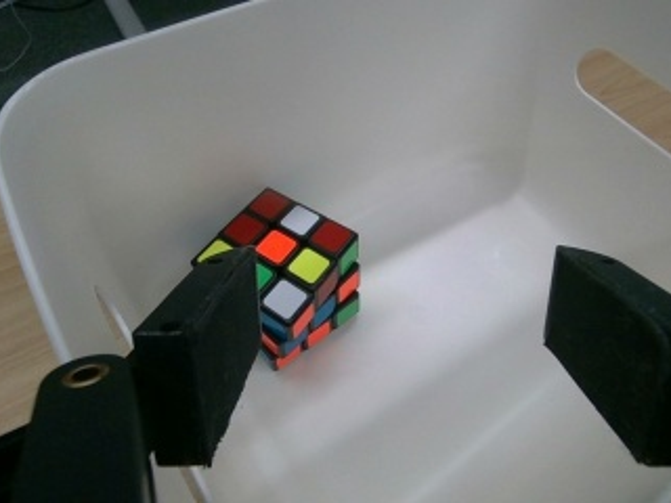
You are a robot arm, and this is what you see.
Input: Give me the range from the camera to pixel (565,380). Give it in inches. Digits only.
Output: 9.6
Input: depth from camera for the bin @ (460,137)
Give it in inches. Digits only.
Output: 11.7
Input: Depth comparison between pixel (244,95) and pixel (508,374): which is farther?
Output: pixel (508,374)
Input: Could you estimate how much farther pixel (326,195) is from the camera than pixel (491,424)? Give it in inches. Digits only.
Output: 1.5
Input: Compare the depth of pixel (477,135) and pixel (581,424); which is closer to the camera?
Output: pixel (581,424)
